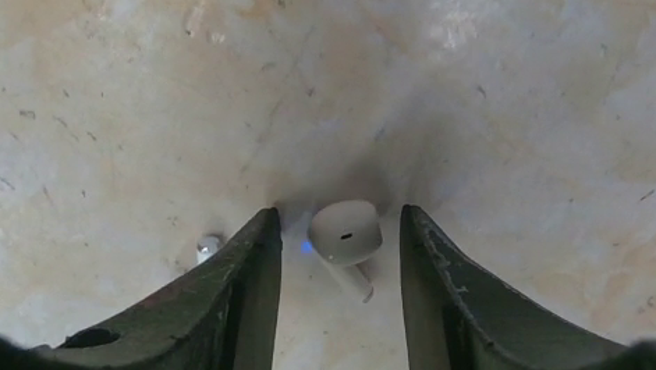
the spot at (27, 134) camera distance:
141 millimeters
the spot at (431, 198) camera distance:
151 millimeters
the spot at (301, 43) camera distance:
131 millimeters
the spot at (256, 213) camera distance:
139 millimeters
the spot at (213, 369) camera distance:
72 millimeters
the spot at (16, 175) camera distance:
147 millimeters
